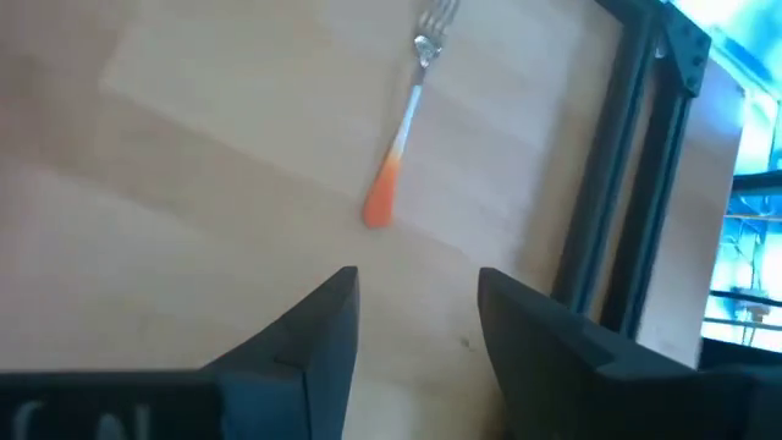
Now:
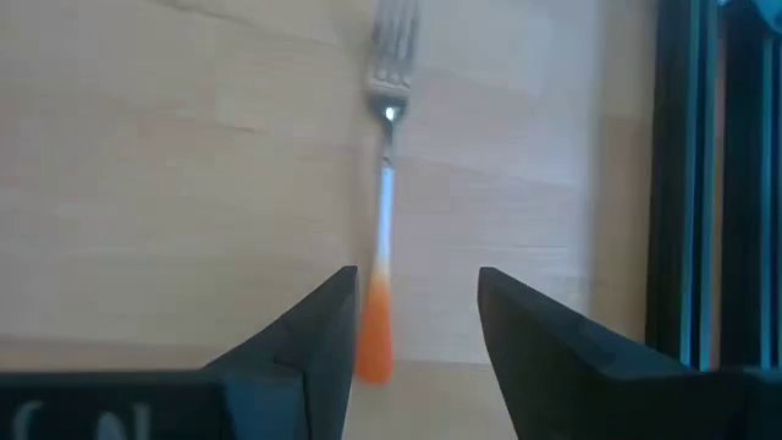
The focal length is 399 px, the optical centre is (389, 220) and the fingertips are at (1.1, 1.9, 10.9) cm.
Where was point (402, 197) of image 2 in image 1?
[422, 112]
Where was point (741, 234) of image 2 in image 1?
[636, 219]
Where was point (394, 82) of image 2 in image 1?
[436, 30]
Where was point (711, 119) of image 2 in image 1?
[633, 132]
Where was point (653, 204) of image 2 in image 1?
[583, 180]
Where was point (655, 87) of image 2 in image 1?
[604, 100]
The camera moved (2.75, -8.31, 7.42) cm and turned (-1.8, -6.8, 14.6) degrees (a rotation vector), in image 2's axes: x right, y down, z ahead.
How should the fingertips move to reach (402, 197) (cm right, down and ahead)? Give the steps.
Match in image 1: (422, 112)
Lens distortion: small
With the camera's turn undone = (422, 112) rotated by (1.8, 6.8, -14.6) degrees = (440, 86)
Shift in y = 86 - 197 = -111 px
Pixels from centre = 86 - 220 = -134 px
Depth = (focal length * move down - pixels from centre * move ahead) / shift = (399 * (-8.31) - (-134) * 7.42) / (-111) = (-3315.69 - (-994.28)) / (-111) = -2321.41 / (-111) = 20.9 cm
Right of the camera = (x - centre x) * depth / focal length = (402 - 389) * 20.9 / 399 = 0.7 cm
Down from the camera = (y - centre y) * depth / focal length = (197 - 220) * 20.9 / 399 = -1.2 cm
From the fingertips = (right, down, depth) - fingertips = (0.7, -1.2, 20.9) - (1.1, 1.9, 10.9) = (-0.4, -3.1, 10.0) cm
Between the fingers? no
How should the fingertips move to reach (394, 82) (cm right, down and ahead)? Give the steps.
Match in image 1: (436, 30)
Lens distortion: small
With the camera's turn undone = (436, 30) rotated by (1.8, 6.8, -14.6) degrees = (432, 0)
Shift in y = 0 - 82 = -82 px
Pixels from centre = 0 - 220 = -220 px
Depth = (focal length * move down - pixels from centre * move ahead) / shift = (399 * (-8.31) - (-220) * 7.42) / (-82) = (-3315.69 - (-1632.4)) / (-82) = -1683.29 / (-82) = 20.5 cm
Right of the camera = (x - centre x) * depth / focal length = (394 - 389) * 20.5 / 399 = 0.3 cm
Down from the camera = (y - centre y) * depth / focal length = (82 - 220) * 20.5 / 399 = -7.1 cm
From the fingertips = (right, down, depth) - fingertips = (0.3, -7.1, 20.5) - (1.1, 1.9, 10.9) = (-0.8, -9.0, 9.6) cm
Between the fingers? no
